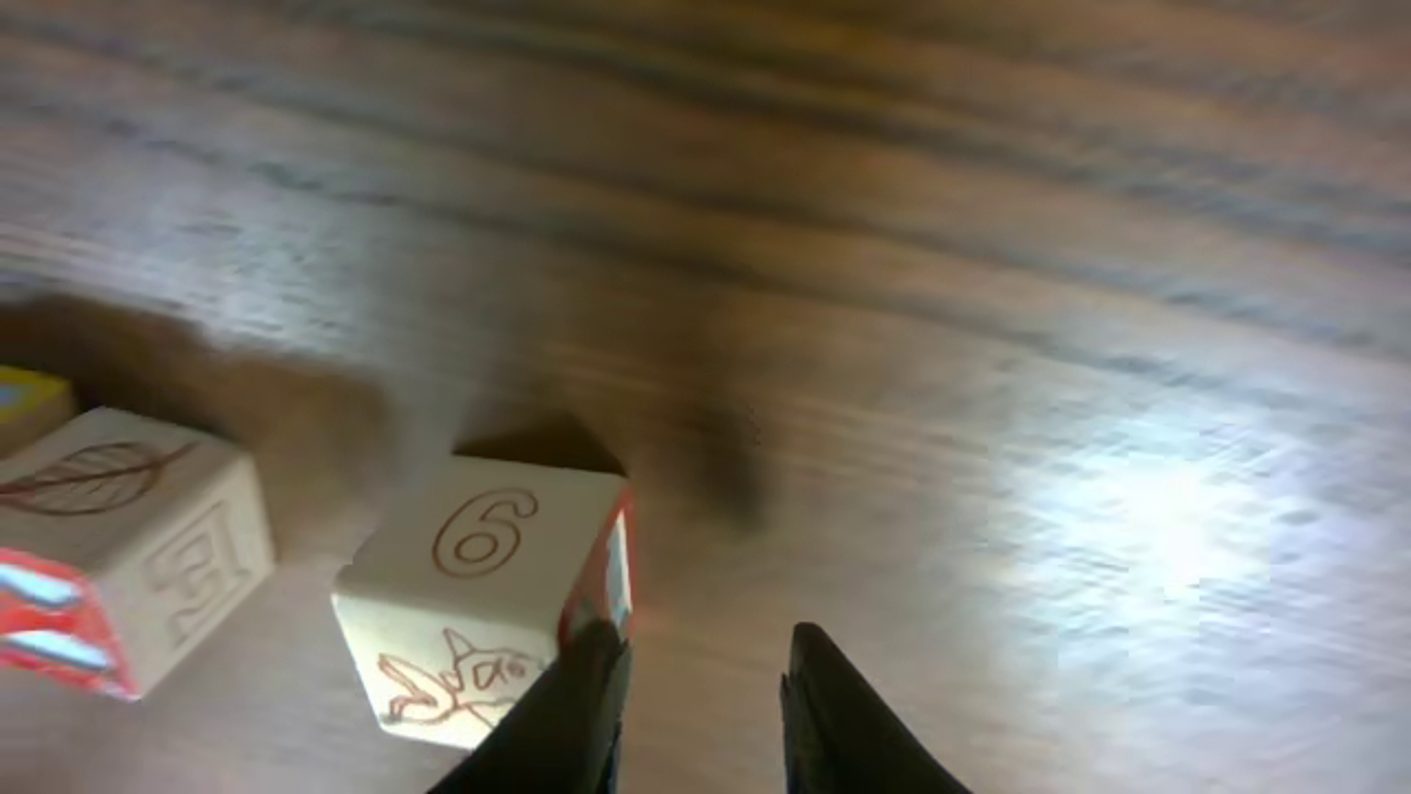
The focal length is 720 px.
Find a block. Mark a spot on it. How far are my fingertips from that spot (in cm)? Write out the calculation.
Where the fingertips would meet: at (697, 657), depth ≈ 9.5 cm
Block: at (135, 530), depth ≈ 10.4 cm
Forward = object depth - fingertip depth = 10.4 - 9.5 = 0.9 cm
Right of the fingertips ≈ -8.2 cm
Down from the fingertips ≈ -1.5 cm
Straight-line distance = √(forward² + right² + down²) = √(0.9² + (-8.2)² + (-1.5)²) = 8.4 cm
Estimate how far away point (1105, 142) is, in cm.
7.3
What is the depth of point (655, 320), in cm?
9.4
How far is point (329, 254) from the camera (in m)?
0.099
